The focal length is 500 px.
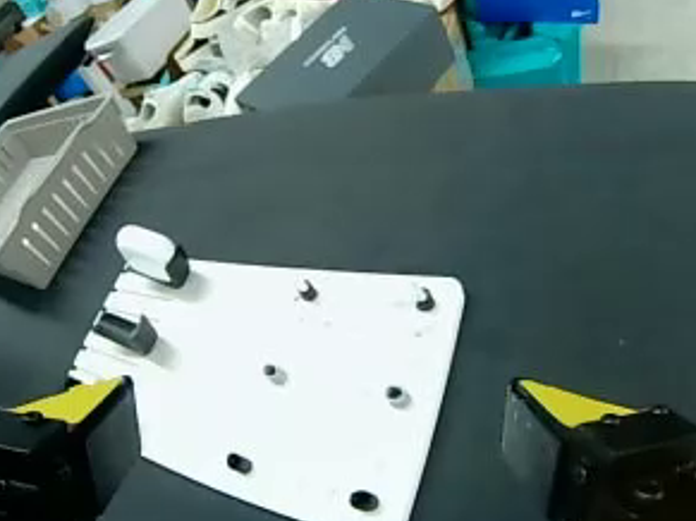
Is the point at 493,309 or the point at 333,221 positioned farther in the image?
the point at 333,221

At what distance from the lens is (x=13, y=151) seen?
689 millimetres

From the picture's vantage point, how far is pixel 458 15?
1.073 meters

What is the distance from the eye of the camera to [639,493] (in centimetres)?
6.0

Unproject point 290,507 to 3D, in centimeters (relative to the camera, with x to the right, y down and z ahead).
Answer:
(-3.0, 13.7, 25.3)

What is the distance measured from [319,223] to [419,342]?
0.137 meters

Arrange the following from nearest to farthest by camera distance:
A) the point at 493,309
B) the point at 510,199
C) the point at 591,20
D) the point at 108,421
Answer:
the point at 108,421 < the point at 493,309 < the point at 510,199 < the point at 591,20

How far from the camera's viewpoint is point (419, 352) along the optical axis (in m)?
0.282

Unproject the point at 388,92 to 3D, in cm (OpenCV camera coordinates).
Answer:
(6.5, -26.1, 75.2)

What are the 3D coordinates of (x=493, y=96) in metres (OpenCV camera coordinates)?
(0.122, -0.133, 0.390)

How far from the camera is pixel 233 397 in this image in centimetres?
30.8

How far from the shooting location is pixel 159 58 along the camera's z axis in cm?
166.6

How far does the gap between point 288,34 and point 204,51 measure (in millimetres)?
352

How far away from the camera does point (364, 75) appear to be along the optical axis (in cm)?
71.5

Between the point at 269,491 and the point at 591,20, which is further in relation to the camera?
the point at 591,20

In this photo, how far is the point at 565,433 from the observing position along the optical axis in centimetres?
7.9

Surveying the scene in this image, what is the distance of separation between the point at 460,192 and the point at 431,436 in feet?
0.565

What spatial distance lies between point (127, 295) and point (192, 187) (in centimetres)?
13.0

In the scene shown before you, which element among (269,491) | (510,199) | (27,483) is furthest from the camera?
(510,199)

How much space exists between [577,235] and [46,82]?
149.0cm

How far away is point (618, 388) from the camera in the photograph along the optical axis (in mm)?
232

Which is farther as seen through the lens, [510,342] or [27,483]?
[510,342]

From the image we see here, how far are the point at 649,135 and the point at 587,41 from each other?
1.510 meters
